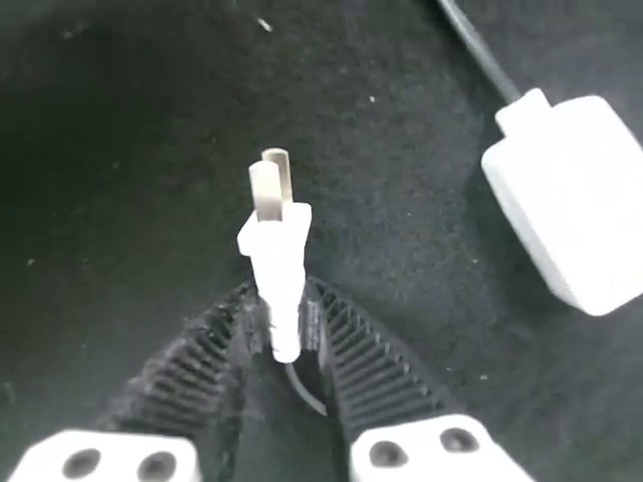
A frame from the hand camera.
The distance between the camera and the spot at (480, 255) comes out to 13.0cm.
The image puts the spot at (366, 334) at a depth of 10.3cm.
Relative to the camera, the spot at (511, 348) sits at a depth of 13.6cm.
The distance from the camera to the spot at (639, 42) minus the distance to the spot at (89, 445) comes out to 5.0cm.
